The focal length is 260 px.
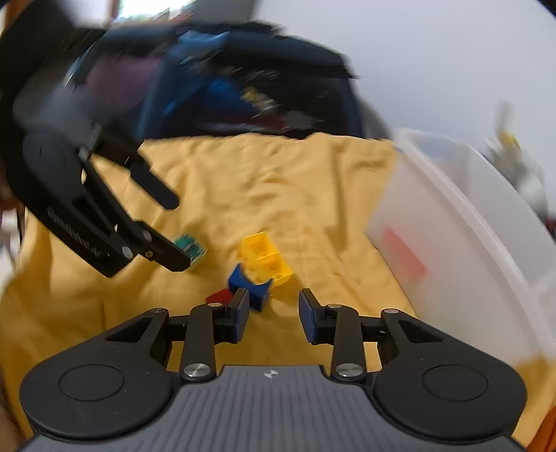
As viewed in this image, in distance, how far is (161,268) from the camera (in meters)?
0.204

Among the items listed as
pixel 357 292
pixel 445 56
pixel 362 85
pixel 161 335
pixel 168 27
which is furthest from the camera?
pixel 362 85

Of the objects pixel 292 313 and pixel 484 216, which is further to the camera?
pixel 484 216

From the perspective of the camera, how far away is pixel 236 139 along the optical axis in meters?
0.366

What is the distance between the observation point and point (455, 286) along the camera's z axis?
0.186 metres

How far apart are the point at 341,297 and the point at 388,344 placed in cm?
15.9

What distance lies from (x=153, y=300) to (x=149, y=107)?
0.348m

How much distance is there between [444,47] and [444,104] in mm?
196

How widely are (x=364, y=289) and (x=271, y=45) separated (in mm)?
458

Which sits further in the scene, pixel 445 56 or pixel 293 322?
pixel 445 56

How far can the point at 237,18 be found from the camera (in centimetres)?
162.9

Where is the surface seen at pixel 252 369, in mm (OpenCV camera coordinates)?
(-6, 32, 56)

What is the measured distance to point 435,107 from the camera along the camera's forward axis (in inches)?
24.44

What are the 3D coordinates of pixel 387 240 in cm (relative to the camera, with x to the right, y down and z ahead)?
(12.3, 0.7, 27.0)

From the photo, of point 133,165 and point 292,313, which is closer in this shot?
point 133,165

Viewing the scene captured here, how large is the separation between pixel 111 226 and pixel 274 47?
470mm

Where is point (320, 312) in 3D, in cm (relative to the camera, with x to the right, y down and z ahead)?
(1.9, 3.3, 10.5)

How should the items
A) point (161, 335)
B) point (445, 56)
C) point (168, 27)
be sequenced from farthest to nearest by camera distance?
point (445, 56)
point (168, 27)
point (161, 335)

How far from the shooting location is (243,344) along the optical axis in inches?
7.13

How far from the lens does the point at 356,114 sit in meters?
0.673

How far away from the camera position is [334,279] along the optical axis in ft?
0.783

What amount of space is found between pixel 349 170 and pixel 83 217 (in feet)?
1.146

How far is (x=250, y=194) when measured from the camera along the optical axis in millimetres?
286
